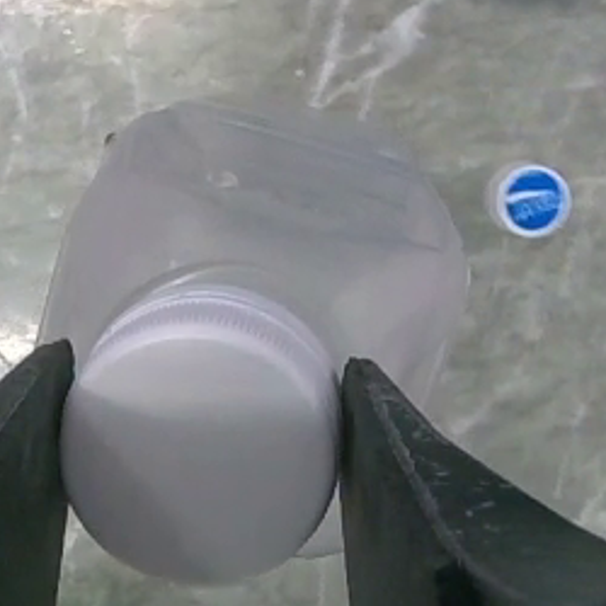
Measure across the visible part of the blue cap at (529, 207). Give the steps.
Actual span ≈ 2.8 cm
Opposite edges: (529, 166), (529, 236)
Apparent span = 236 - 166 = 70 px
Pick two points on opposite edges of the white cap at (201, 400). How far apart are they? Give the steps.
Actual span ≈ 4.1 cm
Opposite edges: (201, 287), (201, 582)
Apparent span = 582 - 287 = 295 px
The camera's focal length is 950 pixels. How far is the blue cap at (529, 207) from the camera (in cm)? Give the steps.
Distance from the camera = focal length * actual span / apparent span = 950 * 2.8 / 70 = 38.0 cm
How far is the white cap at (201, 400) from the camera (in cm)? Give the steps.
Distance from the camera = focal length * actual span / apparent span = 950 * 4.1 / 295 = 13.2 cm
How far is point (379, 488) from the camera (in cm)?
10.4
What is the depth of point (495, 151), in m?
0.395
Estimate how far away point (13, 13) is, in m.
0.379
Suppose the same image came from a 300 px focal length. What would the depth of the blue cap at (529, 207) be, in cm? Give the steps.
Distance from the camera = focal length * actual span / apparent span = 300 * 2.8 / 70 = 12.0 cm
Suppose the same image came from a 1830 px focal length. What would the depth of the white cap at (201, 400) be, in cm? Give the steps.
Distance from the camera = focal length * actual span / apparent span = 1830 * 4.1 / 295 = 25.4 cm
